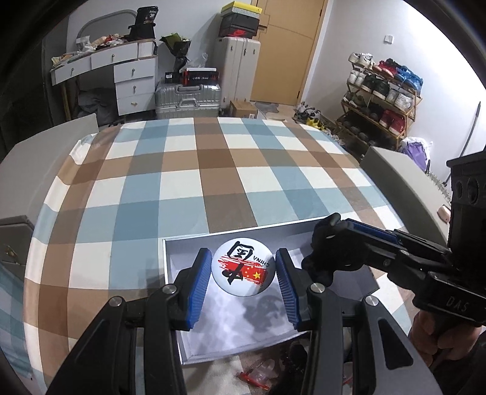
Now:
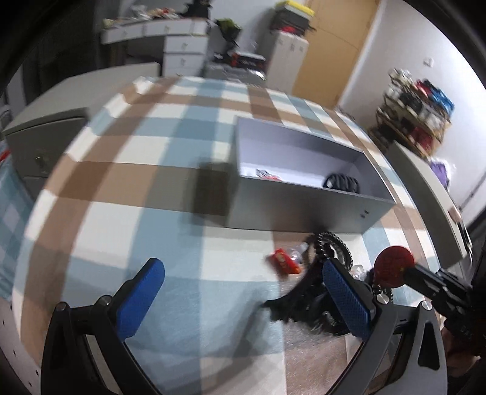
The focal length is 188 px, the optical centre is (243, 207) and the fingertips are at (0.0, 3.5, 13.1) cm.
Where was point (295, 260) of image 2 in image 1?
[261, 381]
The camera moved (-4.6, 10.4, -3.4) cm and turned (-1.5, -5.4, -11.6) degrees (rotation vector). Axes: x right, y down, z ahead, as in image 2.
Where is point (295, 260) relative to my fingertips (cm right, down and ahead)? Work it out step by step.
Match in image 1: (261, 381)
Lens distortion: too large to triangulate
Depth by eye ≈ 14.7 cm
Right of the camera ≈ 4.3 cm
Down from the camera ≈ 4.4 cm
From the fingertips = (right, down, depth) − fingertips = (4.3, 4.4, 14.7) − (0.0, 3.5, 13.1) = (4.3, 0.9, 1.6) cm
Between the fingers? maybe
